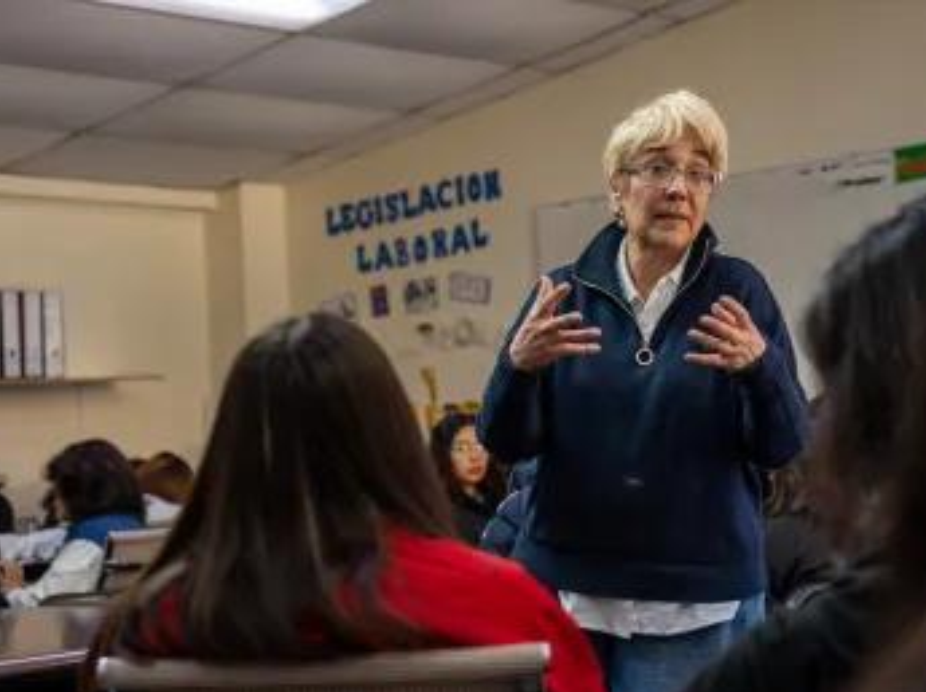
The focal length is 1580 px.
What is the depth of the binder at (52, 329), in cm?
659.8
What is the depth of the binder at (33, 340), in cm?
652.3
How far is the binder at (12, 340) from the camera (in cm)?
644.9
